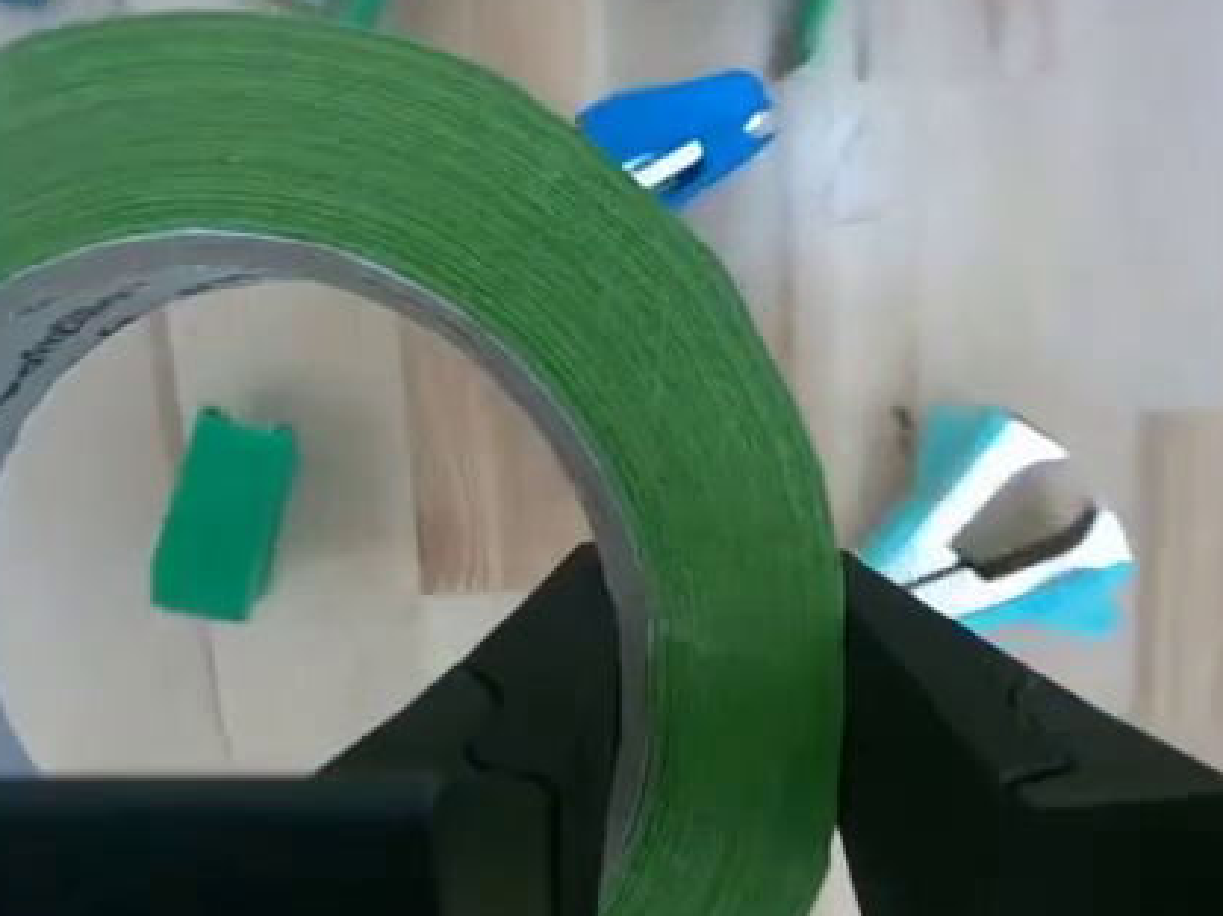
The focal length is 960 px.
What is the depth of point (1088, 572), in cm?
18.7
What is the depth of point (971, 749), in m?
0.06
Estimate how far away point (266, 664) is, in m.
0.20
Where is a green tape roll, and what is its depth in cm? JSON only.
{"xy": [160, 157], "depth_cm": 9.0}
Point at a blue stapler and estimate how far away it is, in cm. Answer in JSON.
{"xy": [685, 128], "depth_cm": 16.9}
